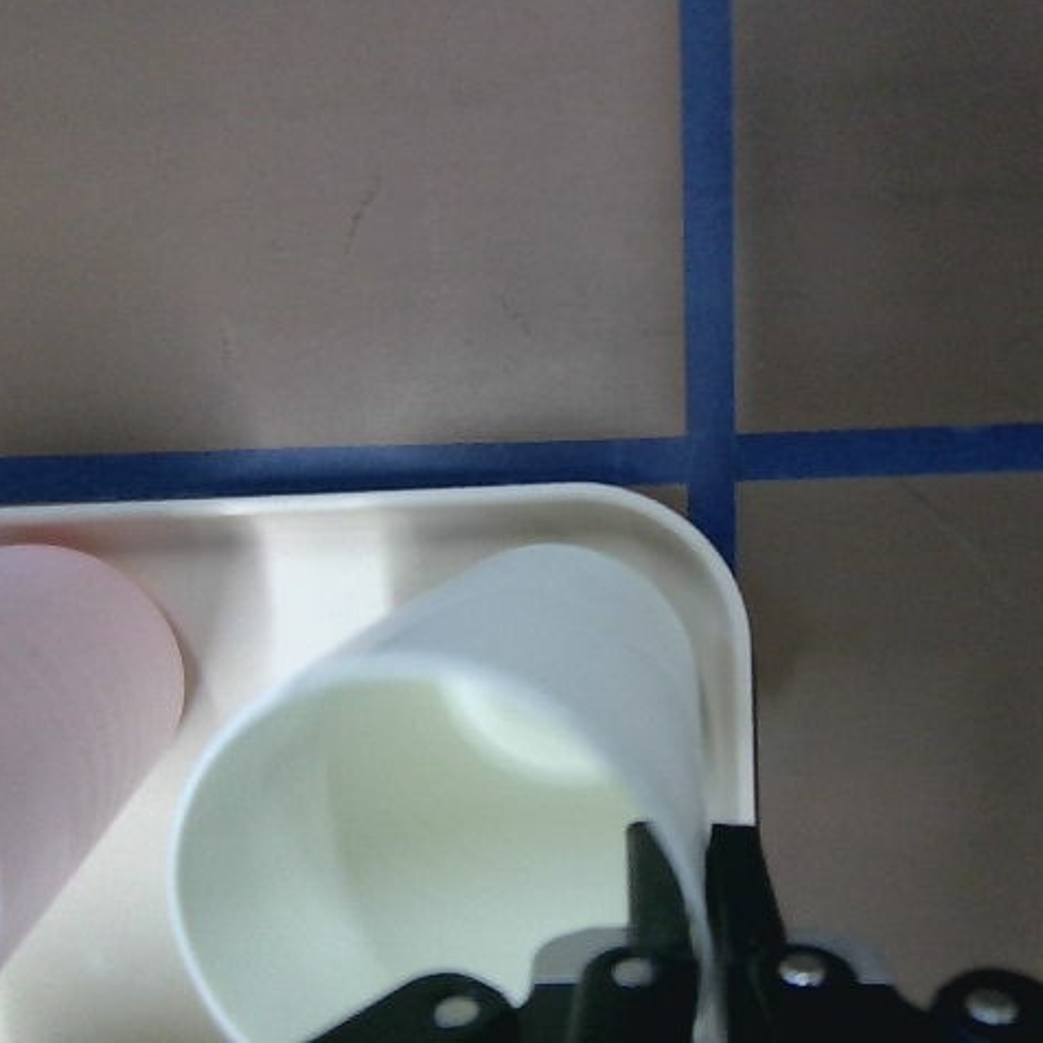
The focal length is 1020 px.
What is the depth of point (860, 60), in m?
0.19
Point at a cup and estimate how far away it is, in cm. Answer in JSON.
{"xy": [410, 814], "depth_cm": 20.3}
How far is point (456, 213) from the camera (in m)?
0.20
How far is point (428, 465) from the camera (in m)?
0.21
